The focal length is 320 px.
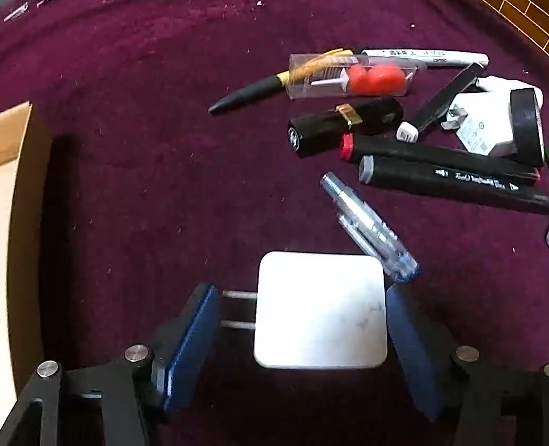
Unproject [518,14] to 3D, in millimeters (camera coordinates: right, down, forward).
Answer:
(711, -614, 591)

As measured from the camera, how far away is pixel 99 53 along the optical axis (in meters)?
0.232

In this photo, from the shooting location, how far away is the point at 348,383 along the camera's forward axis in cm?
12.4

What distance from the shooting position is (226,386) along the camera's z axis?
0.123m

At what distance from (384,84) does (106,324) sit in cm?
21.9

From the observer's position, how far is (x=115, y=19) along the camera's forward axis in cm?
26.4

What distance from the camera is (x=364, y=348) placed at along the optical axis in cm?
11.0

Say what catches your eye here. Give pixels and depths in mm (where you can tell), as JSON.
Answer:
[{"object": "lipstick", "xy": [345, 126], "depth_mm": 172}, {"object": "clear pen", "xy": [369, 229]}, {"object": "white square plug adapter", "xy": [321, 310], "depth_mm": 116}]

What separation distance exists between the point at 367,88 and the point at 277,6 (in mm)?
159

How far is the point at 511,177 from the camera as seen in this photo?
162 mm

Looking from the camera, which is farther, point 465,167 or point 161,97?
point 161,97

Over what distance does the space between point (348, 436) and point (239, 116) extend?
0.608ft

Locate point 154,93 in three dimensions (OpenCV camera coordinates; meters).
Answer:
(-0.087, -0.091, 0.204)

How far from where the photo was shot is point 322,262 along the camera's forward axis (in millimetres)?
125

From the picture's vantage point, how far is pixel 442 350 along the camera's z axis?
2.88 inches

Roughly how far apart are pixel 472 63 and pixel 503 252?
188 millimetres

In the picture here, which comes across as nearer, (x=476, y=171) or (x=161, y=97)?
(x=476, y=171)

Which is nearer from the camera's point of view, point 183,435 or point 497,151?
point 183,435
